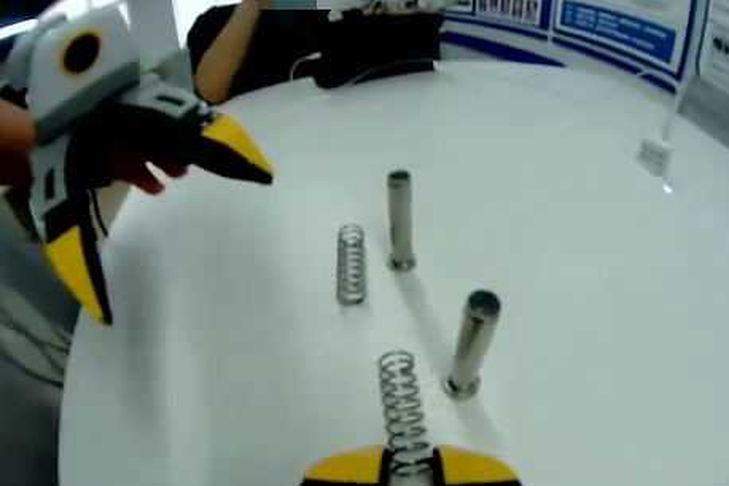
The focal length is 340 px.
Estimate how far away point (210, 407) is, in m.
0.132
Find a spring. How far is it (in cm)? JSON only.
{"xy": [409, 445], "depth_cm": 12.6}
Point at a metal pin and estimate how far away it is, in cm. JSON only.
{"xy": [398, 182], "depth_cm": 14.9}
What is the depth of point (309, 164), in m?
0.279
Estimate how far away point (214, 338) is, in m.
0.157
